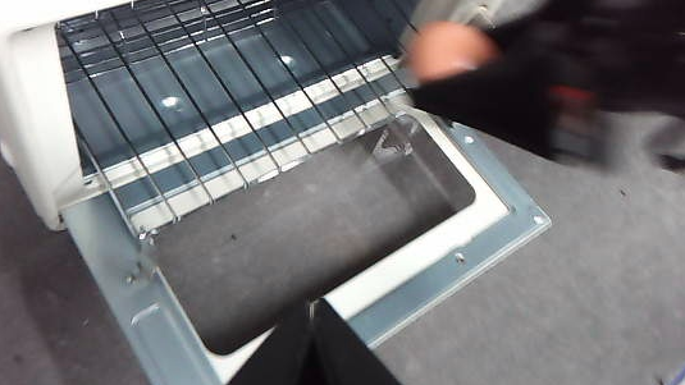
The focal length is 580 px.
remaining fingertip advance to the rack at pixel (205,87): 32.1 centimetres.
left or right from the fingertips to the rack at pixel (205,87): Left.
